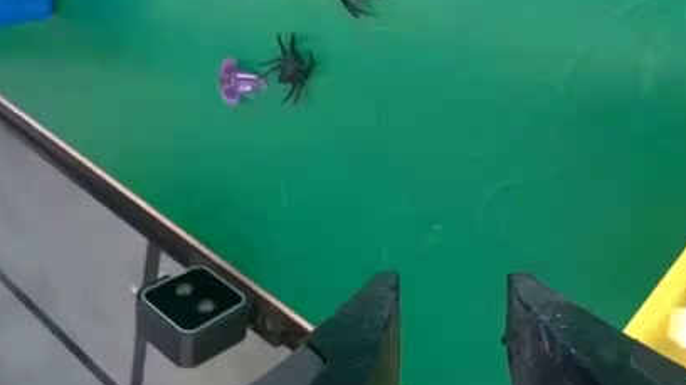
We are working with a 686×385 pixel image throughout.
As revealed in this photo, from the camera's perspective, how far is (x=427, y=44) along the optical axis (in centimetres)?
22.5

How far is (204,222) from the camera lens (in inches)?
13.43

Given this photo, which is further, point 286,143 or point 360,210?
point 286,143

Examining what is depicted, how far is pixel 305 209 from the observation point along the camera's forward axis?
0.288 meters

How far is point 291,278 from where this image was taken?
305mm

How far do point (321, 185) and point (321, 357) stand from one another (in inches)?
8.17

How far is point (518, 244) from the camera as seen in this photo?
217 mm

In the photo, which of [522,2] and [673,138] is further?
[522,2]

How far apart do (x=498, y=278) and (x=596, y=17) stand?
0.358 feet

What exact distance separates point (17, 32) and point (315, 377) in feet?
1.480

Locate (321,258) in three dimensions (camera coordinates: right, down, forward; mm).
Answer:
(-10, 34, 287)

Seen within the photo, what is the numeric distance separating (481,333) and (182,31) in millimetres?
227

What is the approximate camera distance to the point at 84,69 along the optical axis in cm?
38.4

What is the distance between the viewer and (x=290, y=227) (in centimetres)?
29.7

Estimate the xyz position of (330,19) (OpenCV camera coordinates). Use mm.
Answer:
(-5, -78, 253)

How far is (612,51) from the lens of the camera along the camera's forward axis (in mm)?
181

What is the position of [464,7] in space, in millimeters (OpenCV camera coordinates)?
(48, -72, 212)

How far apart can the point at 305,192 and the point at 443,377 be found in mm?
114

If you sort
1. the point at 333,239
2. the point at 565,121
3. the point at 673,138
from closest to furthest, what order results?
1. the point at 673,138
2. the point at 565,121
3. the point at 333,239

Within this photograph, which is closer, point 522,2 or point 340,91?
point 522,2

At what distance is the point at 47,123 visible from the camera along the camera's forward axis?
431mm

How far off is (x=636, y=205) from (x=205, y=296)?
22.7 centimetres

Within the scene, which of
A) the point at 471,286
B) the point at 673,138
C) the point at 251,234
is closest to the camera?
the point at 673,138
